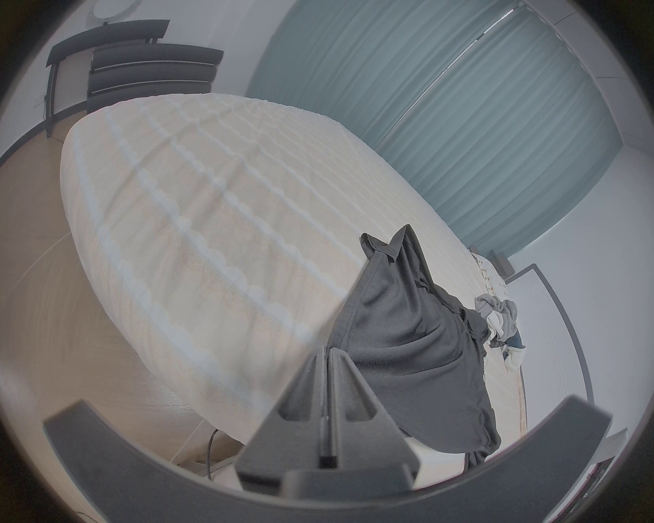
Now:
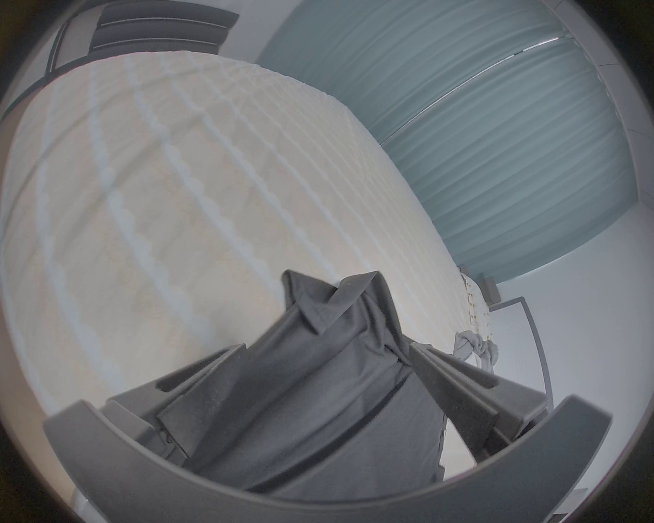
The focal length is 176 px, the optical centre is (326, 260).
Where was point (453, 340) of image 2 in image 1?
[473, 303]
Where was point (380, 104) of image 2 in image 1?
[367, 114]
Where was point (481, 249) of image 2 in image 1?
[486, 227]
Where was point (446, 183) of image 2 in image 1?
[440, 172]
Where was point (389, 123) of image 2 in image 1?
[378, 130]
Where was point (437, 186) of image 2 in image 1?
[433, 177]
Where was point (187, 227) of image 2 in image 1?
[285, 213]
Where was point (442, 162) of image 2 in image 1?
[433, 154]
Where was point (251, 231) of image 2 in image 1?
[320, 216]
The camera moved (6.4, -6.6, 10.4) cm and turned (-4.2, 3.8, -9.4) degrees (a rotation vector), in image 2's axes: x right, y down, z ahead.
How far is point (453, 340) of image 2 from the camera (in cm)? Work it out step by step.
Match in image 1: (473, 303)
Lens distortion: too large to triangulate
Depth ≈ 50.2 cm
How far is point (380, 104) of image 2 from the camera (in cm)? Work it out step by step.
Match in image 1: (367, 114)
Lens distortion: too large to triangulate
Depth ≈ 106.0 cm
